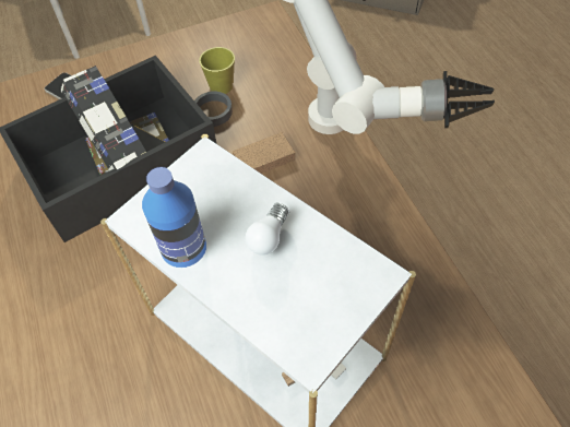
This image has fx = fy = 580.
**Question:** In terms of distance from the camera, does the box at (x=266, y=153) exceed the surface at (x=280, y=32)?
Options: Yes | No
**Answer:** No

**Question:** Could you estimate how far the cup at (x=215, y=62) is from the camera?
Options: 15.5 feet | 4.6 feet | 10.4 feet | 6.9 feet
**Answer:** 4.6 feet

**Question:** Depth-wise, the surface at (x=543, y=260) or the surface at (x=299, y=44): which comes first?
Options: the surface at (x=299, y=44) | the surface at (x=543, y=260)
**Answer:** the surface at (x=299, y=44)

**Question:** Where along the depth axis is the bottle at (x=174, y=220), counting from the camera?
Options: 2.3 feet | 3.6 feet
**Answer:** 2.3 feet

